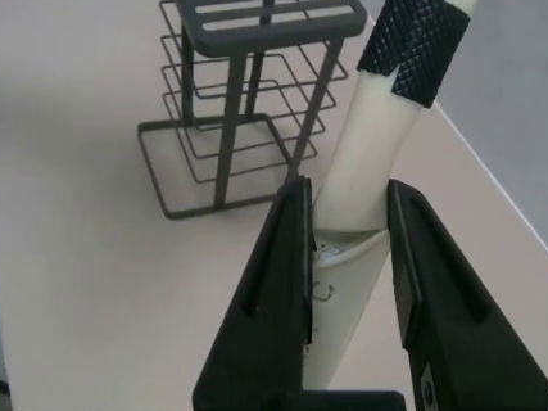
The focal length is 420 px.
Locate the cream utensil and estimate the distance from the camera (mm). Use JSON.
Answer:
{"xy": [351, 194], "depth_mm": 114}

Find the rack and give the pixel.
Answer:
[252, 78]

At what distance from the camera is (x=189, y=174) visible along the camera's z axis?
0.459 meters

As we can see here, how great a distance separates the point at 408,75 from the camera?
0.346ft

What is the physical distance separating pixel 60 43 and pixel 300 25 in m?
0.374

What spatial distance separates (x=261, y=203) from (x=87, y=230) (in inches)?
6.61

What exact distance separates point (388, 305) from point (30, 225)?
343 millimetres

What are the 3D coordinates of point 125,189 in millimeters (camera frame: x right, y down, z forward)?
(-145, -16, 434)

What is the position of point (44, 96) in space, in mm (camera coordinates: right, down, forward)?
(-245, -117, 480)

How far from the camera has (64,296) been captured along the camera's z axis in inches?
14.35

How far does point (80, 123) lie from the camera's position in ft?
1.537

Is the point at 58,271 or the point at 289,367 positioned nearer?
the point at 289,367

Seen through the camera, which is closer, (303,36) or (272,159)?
(303,36)

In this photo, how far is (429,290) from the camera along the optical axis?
8.2 cm

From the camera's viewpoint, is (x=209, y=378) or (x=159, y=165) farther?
(x=159, y=165)

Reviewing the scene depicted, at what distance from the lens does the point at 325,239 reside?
11.7 centimetres

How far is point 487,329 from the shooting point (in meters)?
0.073

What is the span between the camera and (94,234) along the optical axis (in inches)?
15.75

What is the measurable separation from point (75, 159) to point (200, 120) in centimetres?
13.9
